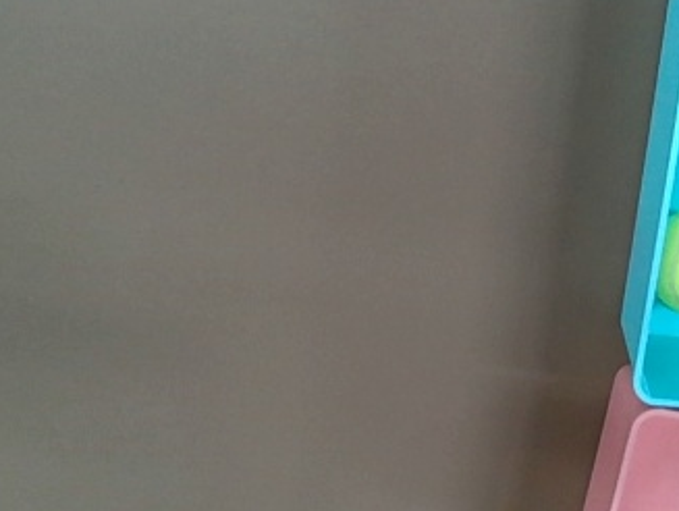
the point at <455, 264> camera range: 0.546m
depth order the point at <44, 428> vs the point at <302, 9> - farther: the point at <44, 428>
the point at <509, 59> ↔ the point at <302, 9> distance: 0.135m
